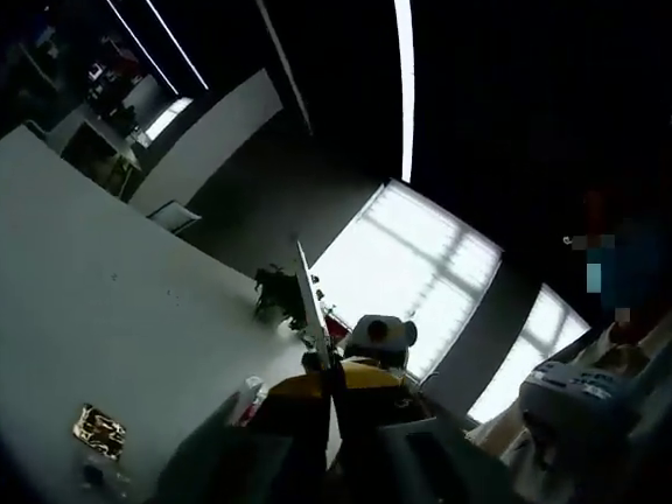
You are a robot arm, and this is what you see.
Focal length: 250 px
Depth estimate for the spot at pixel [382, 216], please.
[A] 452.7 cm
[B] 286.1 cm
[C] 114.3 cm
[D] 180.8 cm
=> B
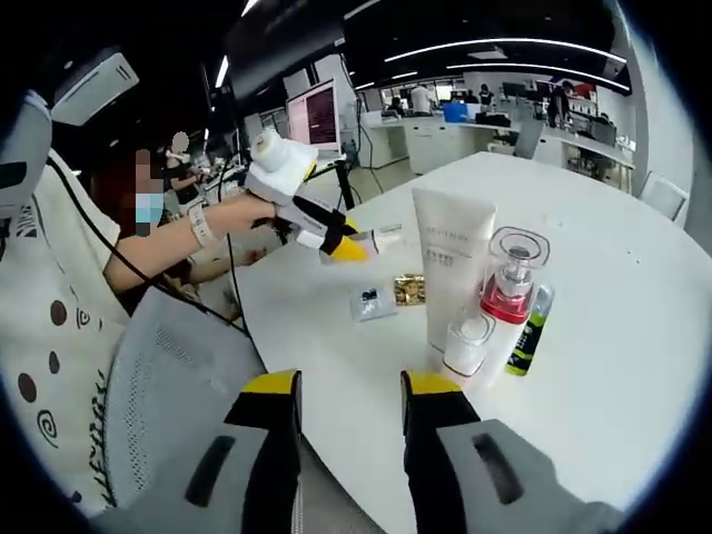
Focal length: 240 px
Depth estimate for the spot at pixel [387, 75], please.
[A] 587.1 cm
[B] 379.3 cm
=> B
